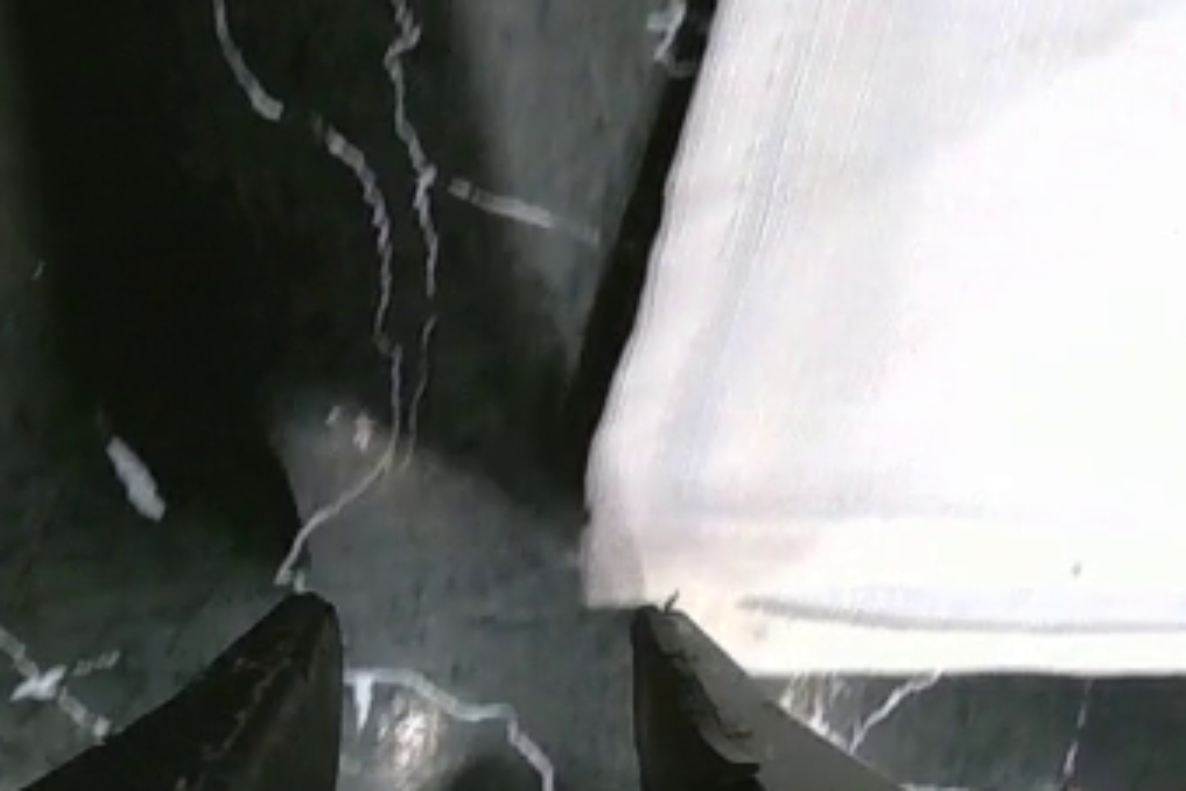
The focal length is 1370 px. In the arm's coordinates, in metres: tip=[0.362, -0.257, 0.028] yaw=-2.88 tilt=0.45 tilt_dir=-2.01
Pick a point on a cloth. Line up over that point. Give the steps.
Cloth: at (1142, 274)
Where the gripper would land: (459, 564)
Error right in the picture ≈ 0.085 m
Error up in the picture ≈ 0.029 m
Picture right, in the arm's axes = (cos(yaw), sin(yaw)) = (cos(-2.88), sin(-2.88)) = (-0.966, -0.259)
Picture up, in the arm's axes = (-sin(yaw), cos(yaw)) = (0.259, -0.966)
Move = error right × picture right + error up × picture up = 0.085 × (-0.966, -0.259) + 0.029 × (0.259, -0.966) = (-0.075, -0.050) m
Goal = tip + move = (0.362, -0.257) + (-0.075, -0.050) = (0.287, -0.307) m
Distance to move = √((-0.075)² + (-0.050)²) = 0.090 m
Lined up already (within 0.02 m)? 0.090 ≥ 0.02, so no
